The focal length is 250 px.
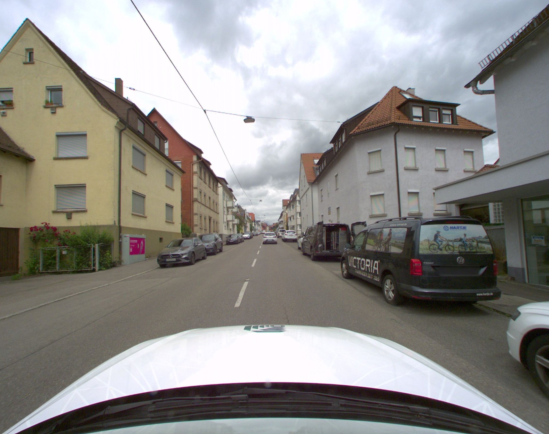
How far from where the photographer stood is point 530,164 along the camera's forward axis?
550cm

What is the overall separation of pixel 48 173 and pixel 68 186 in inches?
50.9

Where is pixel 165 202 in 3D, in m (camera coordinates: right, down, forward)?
(-8.97, -1.11, 20.08)

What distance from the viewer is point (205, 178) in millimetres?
34323

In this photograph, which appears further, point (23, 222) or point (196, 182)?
point (196, 182)

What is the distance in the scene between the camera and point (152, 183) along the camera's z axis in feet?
58.8

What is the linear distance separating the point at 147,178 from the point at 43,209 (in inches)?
240

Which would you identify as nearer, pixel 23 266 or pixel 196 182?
pixel 23 266

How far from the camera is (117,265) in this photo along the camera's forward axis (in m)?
12.9

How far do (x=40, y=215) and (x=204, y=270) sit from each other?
10.4m

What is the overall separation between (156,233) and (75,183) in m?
6.11

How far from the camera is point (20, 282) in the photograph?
9961mm

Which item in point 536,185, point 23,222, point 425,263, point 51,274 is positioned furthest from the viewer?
point 23,222

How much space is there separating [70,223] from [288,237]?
25566 millimetres

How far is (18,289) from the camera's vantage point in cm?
784

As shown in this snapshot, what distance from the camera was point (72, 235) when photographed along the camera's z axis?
1252 cm

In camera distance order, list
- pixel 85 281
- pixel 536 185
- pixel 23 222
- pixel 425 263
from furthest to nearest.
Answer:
pixel 23 222 → pixel 85 281 → pixel 536 185 → pixel 425 263

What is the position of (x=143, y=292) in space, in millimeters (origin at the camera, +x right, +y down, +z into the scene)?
(-3693, 2108, 6767)

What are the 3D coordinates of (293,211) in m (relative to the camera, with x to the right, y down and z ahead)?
(4.64, -1.32, 63.55)

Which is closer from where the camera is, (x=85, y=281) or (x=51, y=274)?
(x=85, y=281)

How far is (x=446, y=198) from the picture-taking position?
7.90 m

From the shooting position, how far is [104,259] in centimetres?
1208

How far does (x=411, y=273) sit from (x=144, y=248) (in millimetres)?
15082
